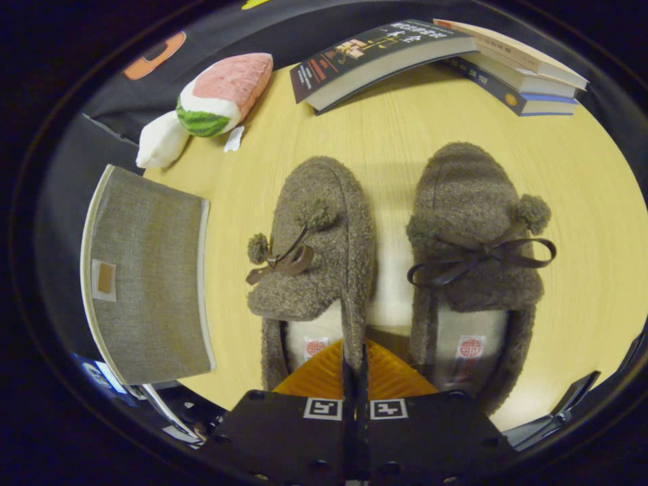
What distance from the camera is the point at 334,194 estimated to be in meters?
0.145

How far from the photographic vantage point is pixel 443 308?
11.1cm

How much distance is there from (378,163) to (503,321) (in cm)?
18.7

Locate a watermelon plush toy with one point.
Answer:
(212, 101)

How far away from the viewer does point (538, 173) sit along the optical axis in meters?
0.121

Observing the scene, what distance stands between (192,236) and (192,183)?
0.146m

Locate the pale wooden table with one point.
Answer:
(397, 129)

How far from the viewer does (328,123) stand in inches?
9.07

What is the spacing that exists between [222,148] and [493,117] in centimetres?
39.9

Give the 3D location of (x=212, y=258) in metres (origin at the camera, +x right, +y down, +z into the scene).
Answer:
(-0.145, 0.021, 0.253)

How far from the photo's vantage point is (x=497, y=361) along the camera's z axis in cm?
8.5

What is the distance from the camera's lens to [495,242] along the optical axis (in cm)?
8.0

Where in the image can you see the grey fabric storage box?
(148,277)

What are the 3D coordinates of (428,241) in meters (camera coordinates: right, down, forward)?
(0.053, -0.001, 0.103)

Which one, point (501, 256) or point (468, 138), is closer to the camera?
point (501, 256)

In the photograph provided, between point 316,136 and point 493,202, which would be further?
point 316,136

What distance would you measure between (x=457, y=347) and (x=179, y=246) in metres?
0.300

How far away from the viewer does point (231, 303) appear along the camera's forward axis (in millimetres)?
226

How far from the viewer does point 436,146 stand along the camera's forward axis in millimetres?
171
